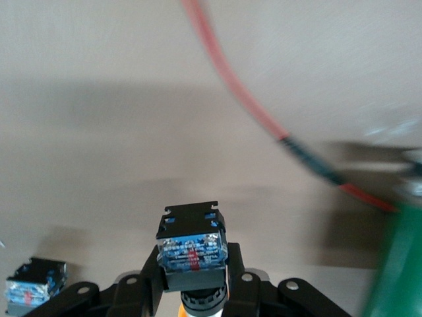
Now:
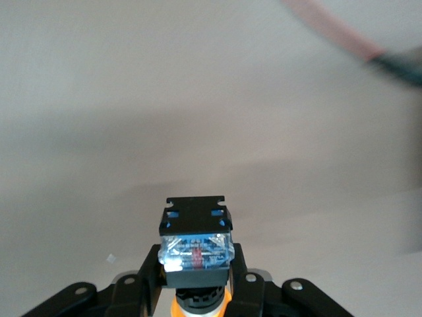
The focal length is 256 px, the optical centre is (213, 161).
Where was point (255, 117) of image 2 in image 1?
[169, 157]
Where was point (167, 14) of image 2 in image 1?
[105, 40]
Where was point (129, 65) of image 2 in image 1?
[59, 74]
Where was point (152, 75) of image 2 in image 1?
[79, 90]
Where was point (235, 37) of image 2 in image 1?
[164, 80]
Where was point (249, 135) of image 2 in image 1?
[160, 171]
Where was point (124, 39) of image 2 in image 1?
[60, 49]
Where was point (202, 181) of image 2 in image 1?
[107, 199]
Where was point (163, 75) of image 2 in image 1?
[90, 93]
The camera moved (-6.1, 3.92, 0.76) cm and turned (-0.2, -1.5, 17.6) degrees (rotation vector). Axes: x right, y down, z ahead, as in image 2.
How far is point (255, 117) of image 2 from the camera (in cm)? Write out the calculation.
Match in image 1: (169, 157)
Lens distortion: small
With the camera's turn undone = (169, 157) rotated by (0.2, 1.5, -17.6) degrees = (176, 169)
Shift in x = 176 - 255 = -79 px
Pixels from centre = 176 - 213 = -37 px
Depth = (focal length × move right - pixels from centre × move ahead) / shift = (256 × (-6.1) - (-37) × 0.76) / (-79) = (-1561.6 - (-28.12)) / (-79) = -1533.48 / (-79) = 19.4 cm
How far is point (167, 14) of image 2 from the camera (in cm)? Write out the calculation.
Match in image 1: (105, 40)
Lens distortion: small
With the camera's turn undone = (105, 40) rotated by (0.2, 1.5, -17.6) degrees = (81, 77)
Shift in x = 81 - 167 = -86 px
Pixels from centre = 81 - 213 = -132 px
Depth = (focal length × move right - pixels from centre × move ahead) / shift = (256 × (-6.1) - (-132) × 0.76) / (-86) = (-1561.6 - (-100.32)) / (-86) = -1461.28 / (-86) = 17.0 cm
